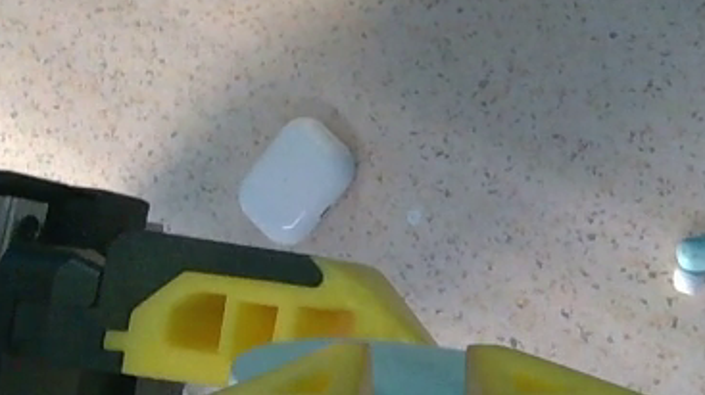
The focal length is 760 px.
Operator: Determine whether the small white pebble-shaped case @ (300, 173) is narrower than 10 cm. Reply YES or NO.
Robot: YES
